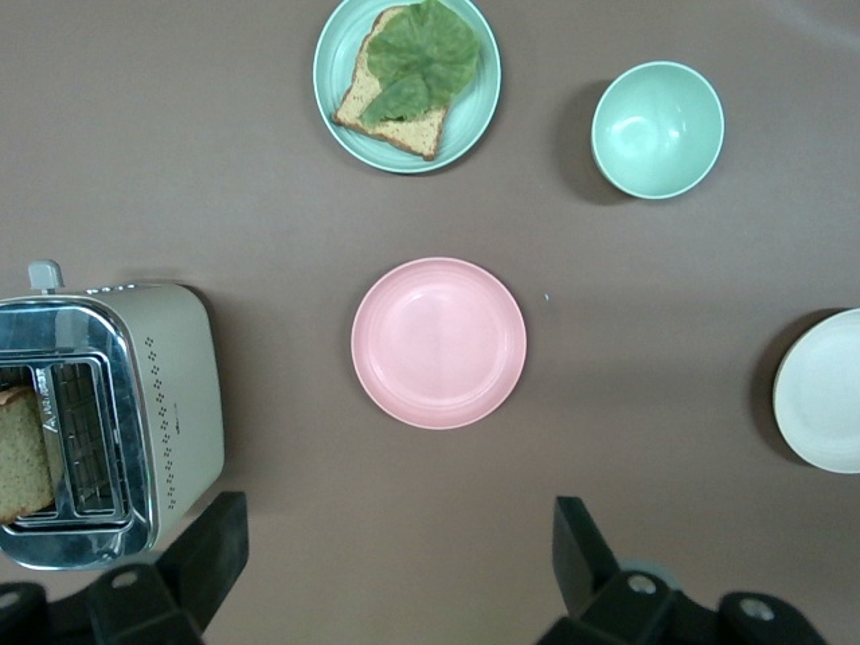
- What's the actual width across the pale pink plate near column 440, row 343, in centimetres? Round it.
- 20 cm
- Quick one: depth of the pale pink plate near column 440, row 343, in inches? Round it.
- 24 in
